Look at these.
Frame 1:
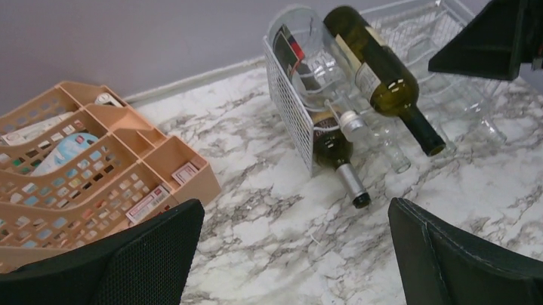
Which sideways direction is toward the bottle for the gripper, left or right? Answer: Right
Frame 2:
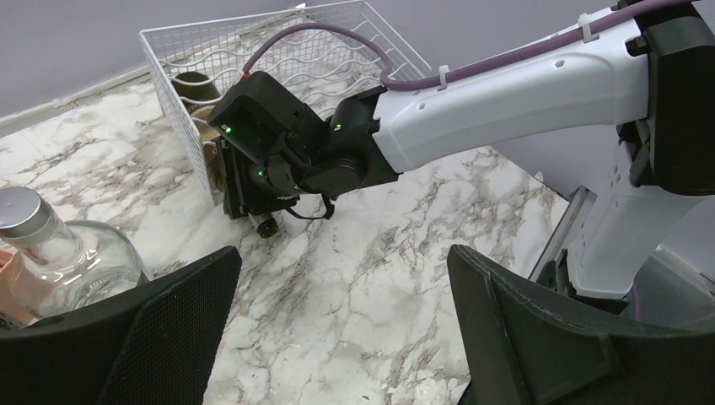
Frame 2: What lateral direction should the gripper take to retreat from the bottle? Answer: Right
